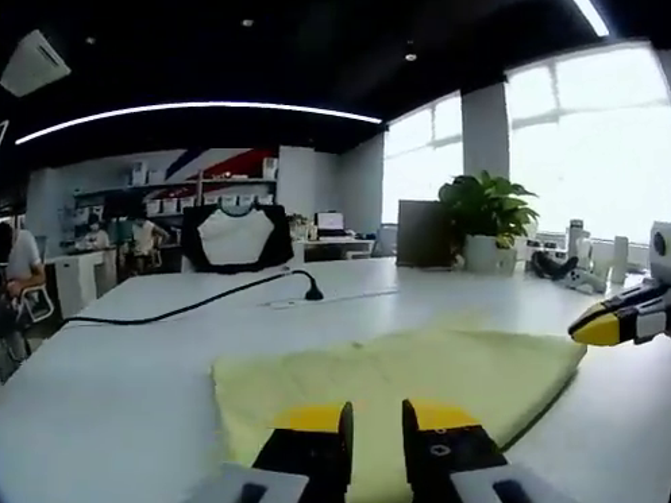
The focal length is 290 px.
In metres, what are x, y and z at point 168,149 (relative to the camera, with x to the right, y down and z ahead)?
(-3.277, -1.987, 4.508)

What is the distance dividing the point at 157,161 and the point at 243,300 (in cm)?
542.8

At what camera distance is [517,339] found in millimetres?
264

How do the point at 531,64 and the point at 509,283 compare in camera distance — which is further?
the point at 531,64

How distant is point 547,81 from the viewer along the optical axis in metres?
1.778

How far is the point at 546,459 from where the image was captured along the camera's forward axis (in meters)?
0.105

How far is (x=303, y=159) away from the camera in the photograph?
214.90 inches

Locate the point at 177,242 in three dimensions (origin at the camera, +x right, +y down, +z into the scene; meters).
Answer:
(-2.829, -0.216, 4.487)

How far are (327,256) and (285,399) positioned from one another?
3.345 m

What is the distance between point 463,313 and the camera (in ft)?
1.453

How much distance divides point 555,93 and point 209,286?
2.997 metres

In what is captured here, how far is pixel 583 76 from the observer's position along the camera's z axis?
1394mm

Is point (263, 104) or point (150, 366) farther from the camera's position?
point (263, 104)

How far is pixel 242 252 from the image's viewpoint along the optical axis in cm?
110.7

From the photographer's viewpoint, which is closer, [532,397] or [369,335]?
[532,397]

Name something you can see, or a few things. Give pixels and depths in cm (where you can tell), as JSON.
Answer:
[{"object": "potted plant", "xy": [486, 211], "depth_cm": 84.2}, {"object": "folded yellow garment", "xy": [398, 383], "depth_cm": 22.4}, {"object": "white table", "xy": [101, 386]}]

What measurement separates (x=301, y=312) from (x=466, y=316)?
0.921 feet

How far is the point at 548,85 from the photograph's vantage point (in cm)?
177.7
